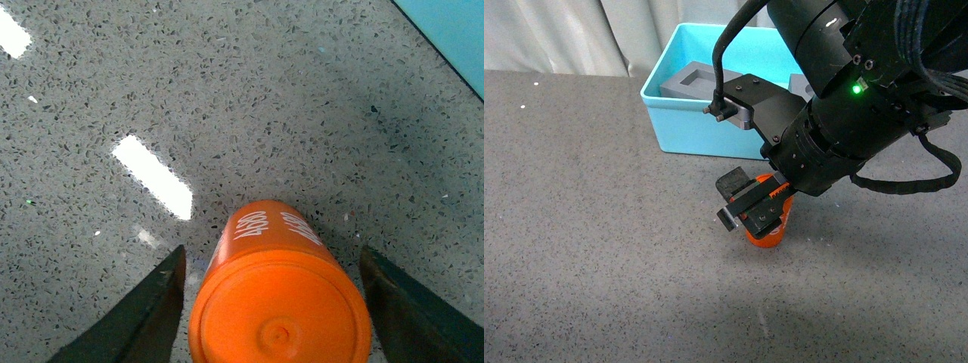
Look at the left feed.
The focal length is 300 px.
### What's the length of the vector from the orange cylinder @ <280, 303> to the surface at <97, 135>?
Roughly 12.4 cm.

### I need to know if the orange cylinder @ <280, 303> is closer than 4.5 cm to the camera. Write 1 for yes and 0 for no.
0

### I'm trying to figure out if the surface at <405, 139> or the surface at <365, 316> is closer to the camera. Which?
The surface at <365, 316>.

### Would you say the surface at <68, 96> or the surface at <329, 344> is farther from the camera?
The surface at <68, 96>.

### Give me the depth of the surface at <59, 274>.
Roughly 15.7 cm.

